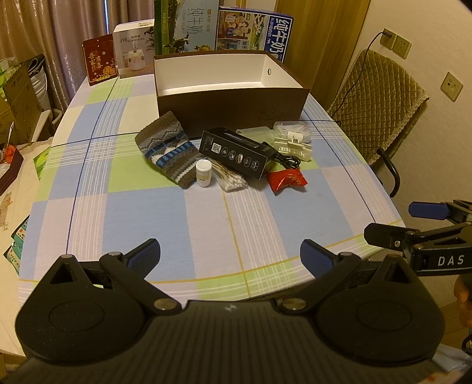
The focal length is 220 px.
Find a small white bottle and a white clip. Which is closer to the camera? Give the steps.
Small white bottle: pixel (203, 173), depth ≈ 37.2 cm
White clip: pixel (293, 145), depth ≈ 47.0 cm
Compare the depths: 37.2 < 47.0
Closer to the camera: small white bottle
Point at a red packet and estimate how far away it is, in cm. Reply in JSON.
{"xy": [98, 61], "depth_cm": 54.1}
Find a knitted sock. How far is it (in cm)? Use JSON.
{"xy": [166, 147], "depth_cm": 39.2}
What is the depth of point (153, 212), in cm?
35.1
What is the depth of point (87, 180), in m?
0.38
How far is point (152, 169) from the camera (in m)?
0.41
